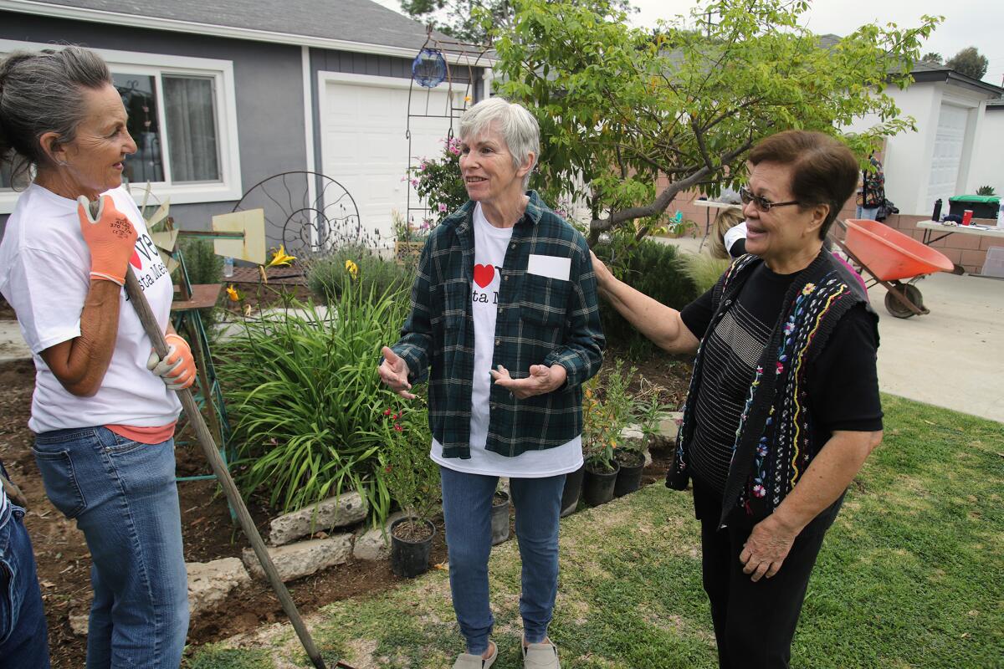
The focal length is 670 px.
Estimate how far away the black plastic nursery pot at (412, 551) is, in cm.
301.2
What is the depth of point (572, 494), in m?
3.615
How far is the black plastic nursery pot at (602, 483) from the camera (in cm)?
373.0
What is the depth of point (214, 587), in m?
2.809
